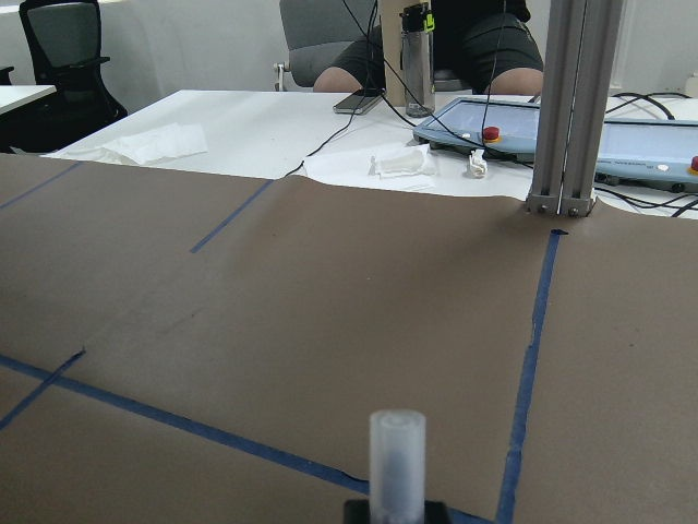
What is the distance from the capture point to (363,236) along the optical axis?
0.60m

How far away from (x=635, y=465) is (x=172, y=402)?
1.149 feet

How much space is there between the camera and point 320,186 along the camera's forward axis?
28.35 inches

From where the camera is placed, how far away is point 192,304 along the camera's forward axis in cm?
53.3

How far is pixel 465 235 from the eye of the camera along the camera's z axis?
57.5cm

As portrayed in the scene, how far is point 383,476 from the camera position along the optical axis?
14.1 centimetres

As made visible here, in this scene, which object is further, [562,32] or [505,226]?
[505,226]

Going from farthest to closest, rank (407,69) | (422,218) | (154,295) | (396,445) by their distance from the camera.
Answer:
(407,69) → (422,218) → (154,295) → (396,445)

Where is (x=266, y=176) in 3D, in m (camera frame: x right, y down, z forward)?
(-0.169, -0.169, 1.016)

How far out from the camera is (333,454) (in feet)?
1.20

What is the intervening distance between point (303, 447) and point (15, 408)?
0.27 m

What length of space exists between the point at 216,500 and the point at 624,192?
2.433 ft

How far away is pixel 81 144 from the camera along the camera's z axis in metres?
1.27

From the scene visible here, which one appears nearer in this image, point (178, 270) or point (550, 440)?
point (550, 440)

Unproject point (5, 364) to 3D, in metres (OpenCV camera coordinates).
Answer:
(-0.335, 0.101, 0.489)

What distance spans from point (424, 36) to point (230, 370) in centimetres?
91.0

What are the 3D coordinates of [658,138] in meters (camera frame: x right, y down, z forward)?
(0.534, -0.212, 0.873)

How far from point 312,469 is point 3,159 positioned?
0.96 meters

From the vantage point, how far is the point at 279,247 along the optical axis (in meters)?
0.60

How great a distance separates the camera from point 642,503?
311mm

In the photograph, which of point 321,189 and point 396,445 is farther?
point 321,189

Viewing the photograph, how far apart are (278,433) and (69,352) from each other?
9.79 inches

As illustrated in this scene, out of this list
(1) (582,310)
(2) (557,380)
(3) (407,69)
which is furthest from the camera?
(3) (407,69)
